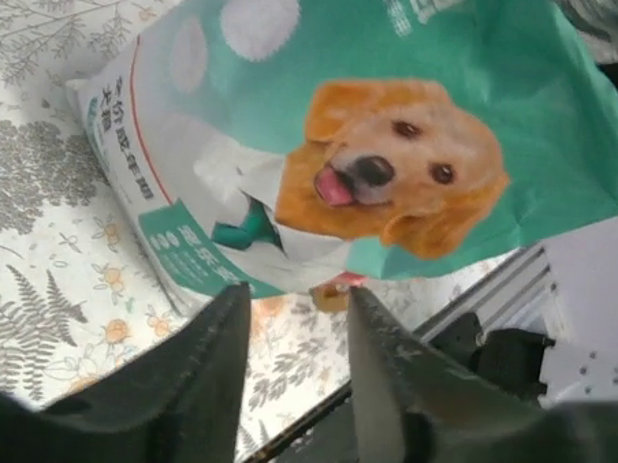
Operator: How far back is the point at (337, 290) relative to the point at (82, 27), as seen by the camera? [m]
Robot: about 0.096m
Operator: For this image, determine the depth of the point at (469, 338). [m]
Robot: about 0.717m
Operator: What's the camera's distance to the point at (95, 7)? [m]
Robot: about 0.489m
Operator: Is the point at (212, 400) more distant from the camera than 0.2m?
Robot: nope
